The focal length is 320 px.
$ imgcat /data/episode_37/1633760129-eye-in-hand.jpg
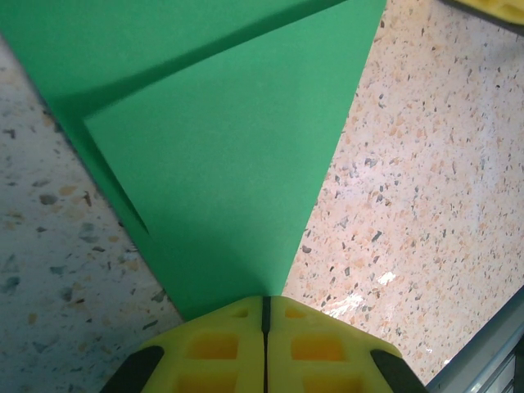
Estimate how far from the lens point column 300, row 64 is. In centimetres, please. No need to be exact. 8
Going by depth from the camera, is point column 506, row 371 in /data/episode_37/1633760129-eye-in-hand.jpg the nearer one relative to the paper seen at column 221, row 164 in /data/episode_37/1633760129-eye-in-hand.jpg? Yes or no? no
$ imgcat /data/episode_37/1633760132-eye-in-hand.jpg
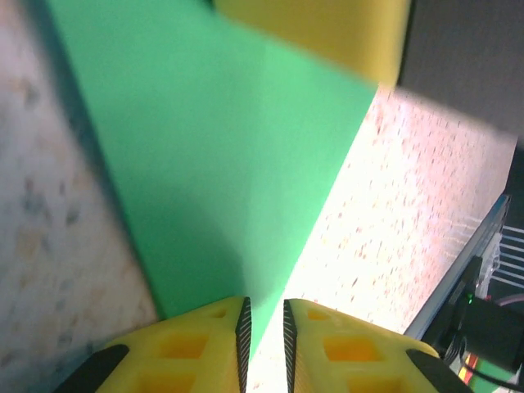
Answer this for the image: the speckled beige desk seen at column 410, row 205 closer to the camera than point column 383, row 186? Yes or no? no
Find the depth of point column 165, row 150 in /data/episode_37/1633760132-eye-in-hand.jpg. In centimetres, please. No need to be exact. 7
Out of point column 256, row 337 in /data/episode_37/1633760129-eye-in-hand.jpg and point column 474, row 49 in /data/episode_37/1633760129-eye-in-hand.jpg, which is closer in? point column 256, row 337 in /data/episode_37/1633760129-eye-in-hand.jpg
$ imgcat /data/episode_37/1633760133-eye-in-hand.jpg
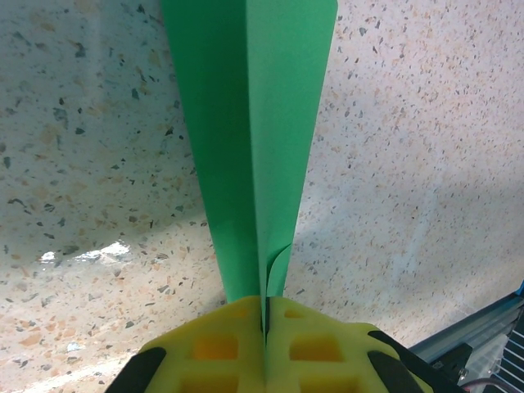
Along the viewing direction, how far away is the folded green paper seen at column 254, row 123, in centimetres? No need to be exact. 11
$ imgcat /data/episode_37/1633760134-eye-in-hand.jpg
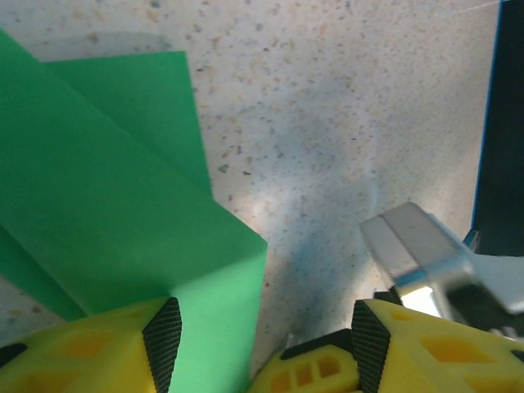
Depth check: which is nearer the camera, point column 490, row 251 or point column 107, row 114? point column 107, row 114
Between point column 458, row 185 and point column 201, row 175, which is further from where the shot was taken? point column 458, row 185
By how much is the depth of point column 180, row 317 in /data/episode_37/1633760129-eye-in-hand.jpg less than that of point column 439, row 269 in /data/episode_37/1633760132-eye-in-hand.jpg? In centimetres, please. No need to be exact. 21
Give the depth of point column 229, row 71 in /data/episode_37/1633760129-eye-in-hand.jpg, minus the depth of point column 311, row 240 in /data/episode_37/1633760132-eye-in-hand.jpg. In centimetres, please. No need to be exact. -4
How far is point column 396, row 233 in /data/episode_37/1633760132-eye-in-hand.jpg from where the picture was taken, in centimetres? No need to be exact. 18
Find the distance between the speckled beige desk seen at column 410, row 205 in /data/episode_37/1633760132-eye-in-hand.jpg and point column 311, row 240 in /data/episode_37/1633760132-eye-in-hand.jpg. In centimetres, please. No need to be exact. 10
